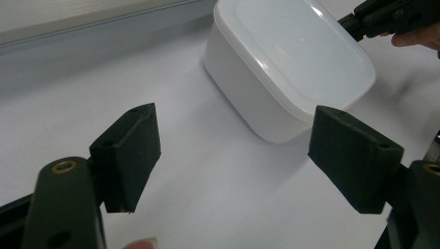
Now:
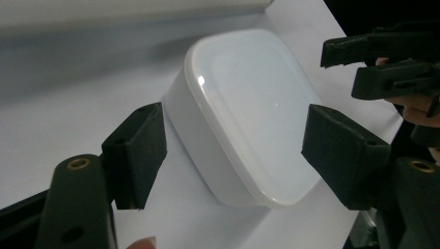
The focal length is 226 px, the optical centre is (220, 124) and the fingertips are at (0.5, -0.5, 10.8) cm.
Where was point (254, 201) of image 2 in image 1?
[302, 125]
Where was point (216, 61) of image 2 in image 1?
[240, 6]
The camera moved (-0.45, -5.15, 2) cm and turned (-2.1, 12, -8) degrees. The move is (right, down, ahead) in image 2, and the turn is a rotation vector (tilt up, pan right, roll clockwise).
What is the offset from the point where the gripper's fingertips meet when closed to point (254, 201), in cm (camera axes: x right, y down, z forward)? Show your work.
In image 1: (302, 125)
Lens distortion: small
With the camera's turn undone = (302, 125) rotated by (2.1, -12, 8) degrees = (251, 124)
Disparity in y = 124 - 201 = -77 px
Pixels from centre = 124 - 124 = 0 px
Depth = (focal length × move down - pixels from centre × move ahead) / disparity = (226 × (-5.15) - 0 × 2) / (-77) = (-1163.9 - 0) / (-77) = -1163.9 / (-77) = 15.1 cm
Right of the camera = (x - centre x) × depth / focal length = (254 - 220) × 15.1 / 226 = 2.3 cm
Down from the camera = (y - centre y) × depth / focal length = (201 - 124) × 15.1 / 226 = 5.1 cm
From the fingertips = (right, down, depth) - fingertips = (2.3, 5.1, 15.1) - (0.5, -0.5, 10.8) = (1.8, 5.6, 4.3) cm
Between the fingers? no
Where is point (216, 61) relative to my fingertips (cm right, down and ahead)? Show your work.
In image 1: (240, 6)
Lens distortion: small
With the camera's turn undone = (240, 6) rotated by (2.1, -12, 8) degrees = (210, -4)
Disparity in y = -4 - 61 = -65 px
Pixels from centre = -4 - 124 = -128 px
Depth = (focal length × move down - pixels from centre × move ahead) / disparity = (226 × (-5.15) - (-128) × 2) / (-65) = (-1163.9 - (-256)) / (-65) = -907.9 / (-65) = 14.0 cm
Right of the camera = (x - centre x) × depth / focal length = (216 - 220) × 14.0 / 226 = -0.2 cm
Down from the camera = (y - centre y) × depth / focal length = (61 - 124) × 14.0 / 226 = -3.9 cm
From the fingertips = (right, down, depth) - fingertips = (-0.2, -3.9, 14.0) - (0.5, -0.5, 10.8) = (-0.7, -3.4, 3.2) cm
Between the fingers? no
